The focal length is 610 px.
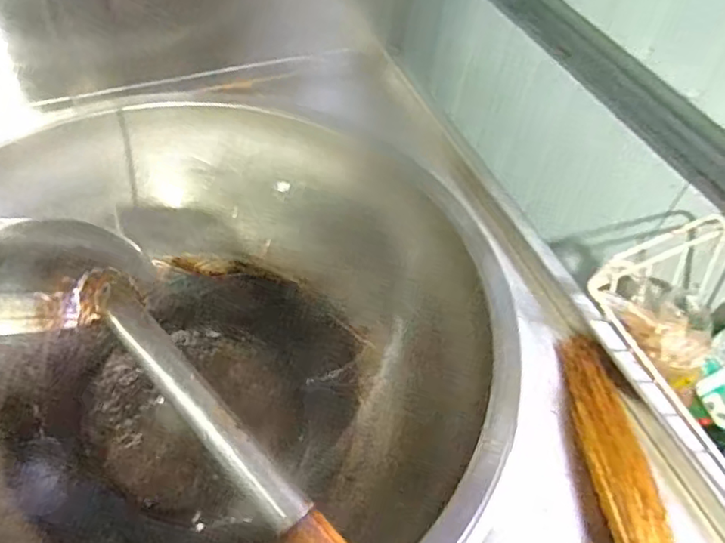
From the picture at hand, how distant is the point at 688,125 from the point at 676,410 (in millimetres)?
411

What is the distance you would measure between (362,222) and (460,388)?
1.081ft

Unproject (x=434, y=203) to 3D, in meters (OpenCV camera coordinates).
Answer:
(0.097, -0.091, 0.888)

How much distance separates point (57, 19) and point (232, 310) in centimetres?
52.5

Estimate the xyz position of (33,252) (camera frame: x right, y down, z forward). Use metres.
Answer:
(-0.243, -0.013, 0.429)

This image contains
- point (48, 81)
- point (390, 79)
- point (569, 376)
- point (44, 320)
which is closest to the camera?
point (44, 320)

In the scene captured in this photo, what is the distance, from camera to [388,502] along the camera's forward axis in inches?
29.78

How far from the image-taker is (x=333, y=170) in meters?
1.003

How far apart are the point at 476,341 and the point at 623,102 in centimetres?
50.1

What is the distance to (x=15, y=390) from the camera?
86.5 centimetres

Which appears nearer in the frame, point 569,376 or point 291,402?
point 569,376

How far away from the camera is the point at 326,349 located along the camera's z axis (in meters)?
0.945

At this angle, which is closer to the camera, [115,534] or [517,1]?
[115,534]

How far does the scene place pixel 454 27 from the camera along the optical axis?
1334 mm

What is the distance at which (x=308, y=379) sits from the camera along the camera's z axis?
934 millimetres

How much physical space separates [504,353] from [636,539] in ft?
0.770

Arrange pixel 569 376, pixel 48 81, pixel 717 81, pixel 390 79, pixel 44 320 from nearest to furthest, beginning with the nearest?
pixel 44 320 < pixel 569 376 < pixel 717 81 < pixel 48 81 < pixel 390 79

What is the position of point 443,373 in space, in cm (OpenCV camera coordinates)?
(10.3, 13.9, 80.4)

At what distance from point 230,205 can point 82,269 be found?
0.617 meters

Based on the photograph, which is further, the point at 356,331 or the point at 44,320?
the point at 356,331

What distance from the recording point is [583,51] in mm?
1088

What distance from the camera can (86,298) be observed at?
1.431 ft

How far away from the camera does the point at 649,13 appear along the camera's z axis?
939 millimetres
